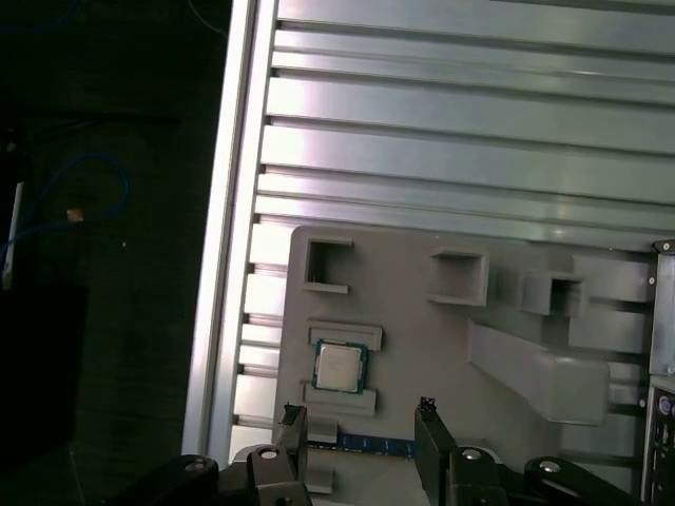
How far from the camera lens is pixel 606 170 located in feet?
1.07

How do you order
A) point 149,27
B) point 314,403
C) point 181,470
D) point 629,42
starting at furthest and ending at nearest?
1. point 149,27
2. point 629,42
3. point 314,403
4. point 181,470

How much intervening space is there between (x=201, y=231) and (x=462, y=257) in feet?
3.38

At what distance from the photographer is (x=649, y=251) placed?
32.3cm

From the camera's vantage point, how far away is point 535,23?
33.3 centimetres

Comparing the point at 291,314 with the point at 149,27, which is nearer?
the point at 291,314

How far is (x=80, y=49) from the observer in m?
1.24

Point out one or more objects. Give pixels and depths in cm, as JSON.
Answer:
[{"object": "cpu", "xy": [340, 366], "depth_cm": 30.6}, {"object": "tray", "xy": [422, 337], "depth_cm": 31.9}]

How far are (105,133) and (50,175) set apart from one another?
0.21m

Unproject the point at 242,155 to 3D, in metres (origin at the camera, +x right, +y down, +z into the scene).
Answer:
(-0.077, -0.083, 0.336)

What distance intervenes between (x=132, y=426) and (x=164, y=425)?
0.300 ft

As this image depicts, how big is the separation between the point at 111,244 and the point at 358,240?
111.5 centimetres

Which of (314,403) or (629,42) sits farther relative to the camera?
(629,42)

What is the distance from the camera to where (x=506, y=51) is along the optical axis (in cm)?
33.3

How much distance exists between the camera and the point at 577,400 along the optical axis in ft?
0.58

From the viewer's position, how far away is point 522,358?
21.0 cm

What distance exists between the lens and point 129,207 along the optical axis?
3.987ft

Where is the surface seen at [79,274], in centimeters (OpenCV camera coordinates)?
(-75.3, 4.8, 120.5)
